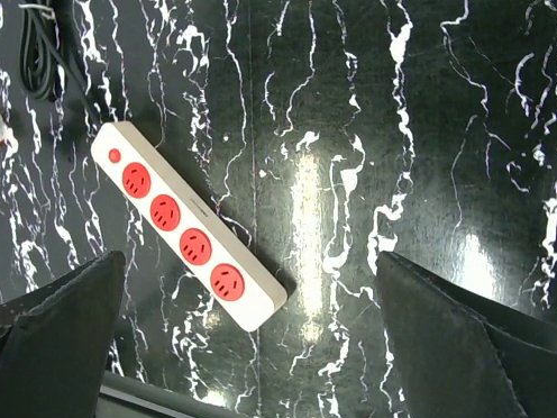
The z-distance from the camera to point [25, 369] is 8 centimeters.
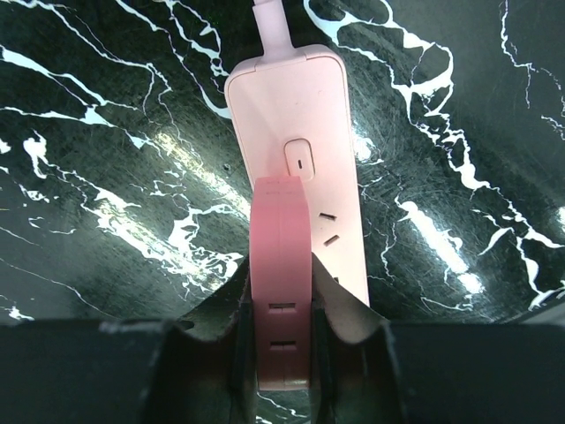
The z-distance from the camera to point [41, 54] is 14 centimeters.
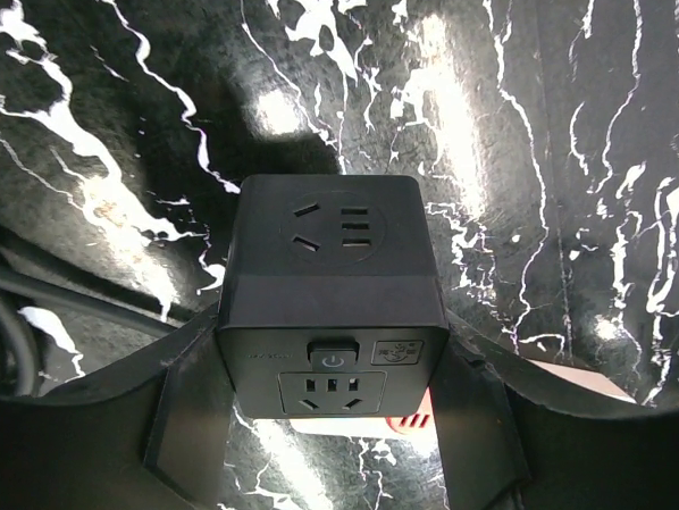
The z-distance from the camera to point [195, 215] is 18 centimeters.
